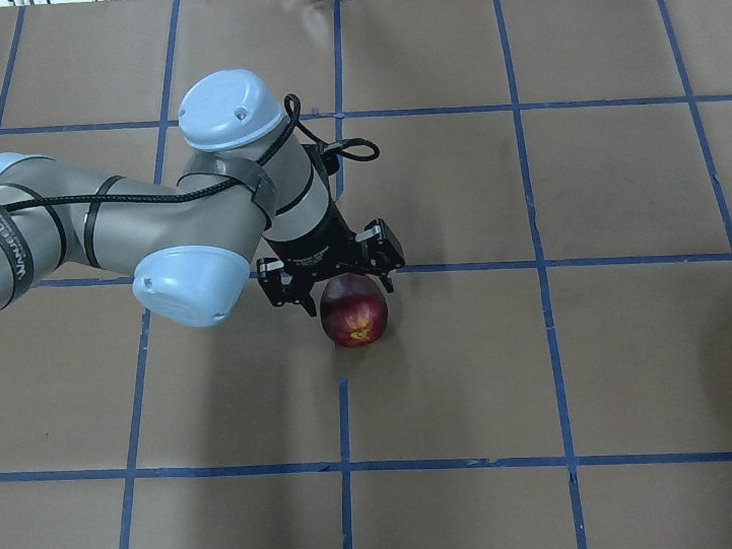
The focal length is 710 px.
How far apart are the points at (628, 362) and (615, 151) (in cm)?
29.4
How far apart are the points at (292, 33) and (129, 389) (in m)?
0.566
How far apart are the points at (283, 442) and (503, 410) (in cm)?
25.1
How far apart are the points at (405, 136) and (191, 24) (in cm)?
37.9
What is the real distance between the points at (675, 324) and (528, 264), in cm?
18.1
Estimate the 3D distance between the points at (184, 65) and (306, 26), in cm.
18.9
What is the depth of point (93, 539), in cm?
76.8
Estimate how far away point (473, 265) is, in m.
0.876
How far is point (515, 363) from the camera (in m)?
0.827
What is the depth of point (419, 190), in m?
0.929
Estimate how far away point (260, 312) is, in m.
0.868
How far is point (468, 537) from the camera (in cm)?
74.7
